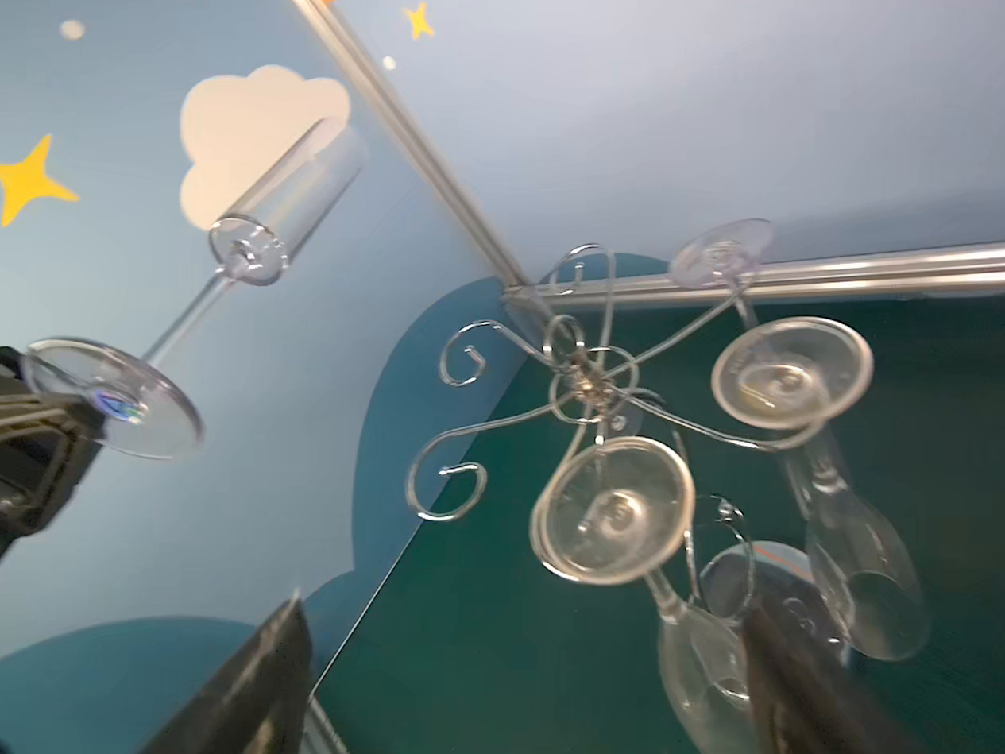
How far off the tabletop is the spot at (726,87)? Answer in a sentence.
Relative to the tabletop, the height of the spot at (726,87) is 11.8 inches.

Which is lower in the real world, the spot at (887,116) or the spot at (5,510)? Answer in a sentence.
The one that's lower is the spot at (887,116).

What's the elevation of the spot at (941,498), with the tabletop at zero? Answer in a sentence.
Relative to the tabletop, the height of the spot at (941,498) is 0.0 inches.

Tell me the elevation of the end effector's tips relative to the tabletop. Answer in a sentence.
The tool tip's height over the tabletop is 17.6 inches.

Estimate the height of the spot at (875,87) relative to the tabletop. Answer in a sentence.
Measured up from the tabletop, the spot at (875,87) is at 9.9 inches.

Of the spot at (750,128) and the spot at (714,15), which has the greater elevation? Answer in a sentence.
Of the spot at (750,128) and the spot at (714,15), the spot at (714,15) is higher.

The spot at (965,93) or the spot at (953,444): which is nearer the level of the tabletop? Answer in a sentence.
Of the spot at (965,93) and the spot at (953,444), the spot at (953,444) is lower.

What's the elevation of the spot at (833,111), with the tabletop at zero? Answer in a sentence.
Measured up from the tabletop, the spot at (833,111) is at 9.4 inches.

